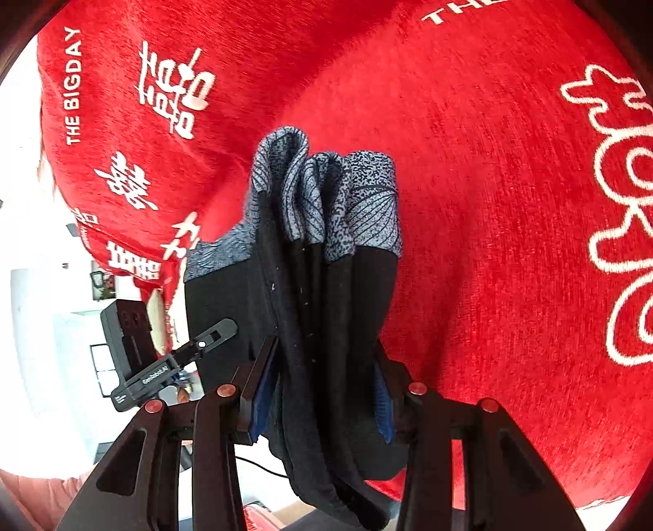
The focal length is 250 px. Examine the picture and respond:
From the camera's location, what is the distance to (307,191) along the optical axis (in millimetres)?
97

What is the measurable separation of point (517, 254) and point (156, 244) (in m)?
0.97

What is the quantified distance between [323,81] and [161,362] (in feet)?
1.14

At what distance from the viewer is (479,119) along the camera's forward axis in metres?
0.11

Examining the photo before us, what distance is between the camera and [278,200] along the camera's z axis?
0.335 ft

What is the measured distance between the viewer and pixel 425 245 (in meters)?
0.14

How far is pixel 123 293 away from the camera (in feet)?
7.74

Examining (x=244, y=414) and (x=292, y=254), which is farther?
(x=292, y=254)

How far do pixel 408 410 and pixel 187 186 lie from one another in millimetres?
553

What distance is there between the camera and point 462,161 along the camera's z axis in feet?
0.40

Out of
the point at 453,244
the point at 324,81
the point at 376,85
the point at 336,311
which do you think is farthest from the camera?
the point at 324,81

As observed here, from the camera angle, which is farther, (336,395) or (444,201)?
(444,201)

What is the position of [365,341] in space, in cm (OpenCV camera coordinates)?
(1.8, 2.7, 10.3)

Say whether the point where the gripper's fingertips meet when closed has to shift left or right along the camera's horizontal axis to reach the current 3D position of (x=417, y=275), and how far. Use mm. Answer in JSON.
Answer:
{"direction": "right", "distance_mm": 58}

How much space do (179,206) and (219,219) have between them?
144 millimetres

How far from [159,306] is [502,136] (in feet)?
5.30

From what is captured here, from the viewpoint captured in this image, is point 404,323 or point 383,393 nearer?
point 383,393

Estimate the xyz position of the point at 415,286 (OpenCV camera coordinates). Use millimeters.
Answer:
(58, 5, 148)

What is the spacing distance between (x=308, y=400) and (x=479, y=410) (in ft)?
0.24

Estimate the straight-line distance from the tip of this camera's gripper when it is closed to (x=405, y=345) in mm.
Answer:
58

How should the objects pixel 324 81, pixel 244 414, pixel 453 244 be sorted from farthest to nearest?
pixel 324 81, pixel 453 244, pixel 244 414

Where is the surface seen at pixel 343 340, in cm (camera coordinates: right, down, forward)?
(0.9, 2.5, 9.8)

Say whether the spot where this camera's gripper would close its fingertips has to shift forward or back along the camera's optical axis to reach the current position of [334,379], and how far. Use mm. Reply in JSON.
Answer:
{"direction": "back", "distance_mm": 31}

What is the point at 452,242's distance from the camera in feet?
0.42

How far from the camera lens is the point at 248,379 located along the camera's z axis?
0.08m

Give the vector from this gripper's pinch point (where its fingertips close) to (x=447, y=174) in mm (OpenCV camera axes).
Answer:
(75, -99, 0)

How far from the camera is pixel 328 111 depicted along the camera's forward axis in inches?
8.87
